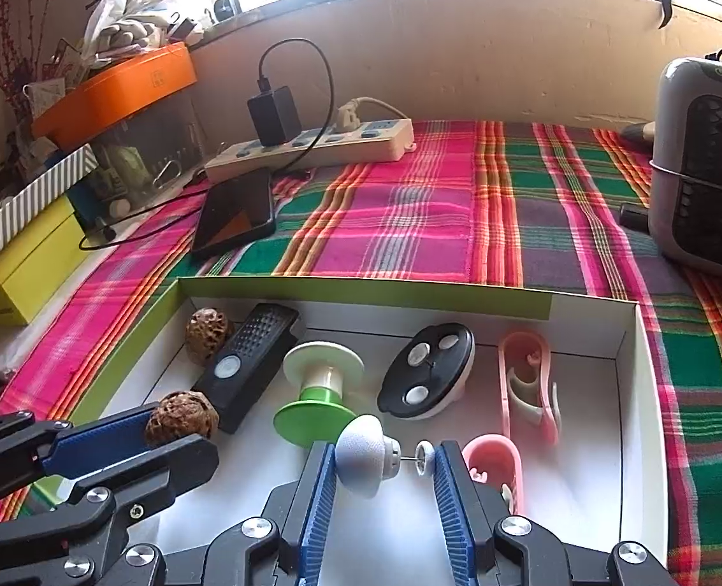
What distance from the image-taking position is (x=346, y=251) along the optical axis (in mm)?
258

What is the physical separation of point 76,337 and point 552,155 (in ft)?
1.551

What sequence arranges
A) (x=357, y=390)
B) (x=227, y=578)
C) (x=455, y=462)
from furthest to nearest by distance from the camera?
(x=357, y=390) → (x=455, y=462) → (x=227, y=578)

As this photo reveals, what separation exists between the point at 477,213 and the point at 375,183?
0.105 meters

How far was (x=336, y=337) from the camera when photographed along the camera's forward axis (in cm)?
19.6

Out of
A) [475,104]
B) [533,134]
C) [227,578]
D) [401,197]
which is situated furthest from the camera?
[475,104]

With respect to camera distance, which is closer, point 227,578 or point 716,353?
point 227,578

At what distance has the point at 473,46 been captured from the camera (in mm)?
417

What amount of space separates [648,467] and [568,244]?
16.5 cm

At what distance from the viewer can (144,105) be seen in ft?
1.423

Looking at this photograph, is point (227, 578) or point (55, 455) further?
point (55, 455)

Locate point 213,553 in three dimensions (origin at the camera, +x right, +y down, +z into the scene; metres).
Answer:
(-0.031, 0.052, 0.063)

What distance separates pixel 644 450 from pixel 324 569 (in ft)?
0.387

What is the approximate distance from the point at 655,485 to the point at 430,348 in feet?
0.332

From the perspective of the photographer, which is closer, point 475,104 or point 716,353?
point 716,353

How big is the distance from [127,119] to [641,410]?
23.77 inches

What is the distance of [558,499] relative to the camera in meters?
0.111

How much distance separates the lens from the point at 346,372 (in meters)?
0.153

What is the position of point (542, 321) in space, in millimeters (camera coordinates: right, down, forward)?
(76, 10, 151)

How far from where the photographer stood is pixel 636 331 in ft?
0.408

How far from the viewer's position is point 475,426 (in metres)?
0.142

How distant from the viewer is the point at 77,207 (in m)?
0.474

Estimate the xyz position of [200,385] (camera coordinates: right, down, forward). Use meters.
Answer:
(-0.073, 0.039, 0.162)
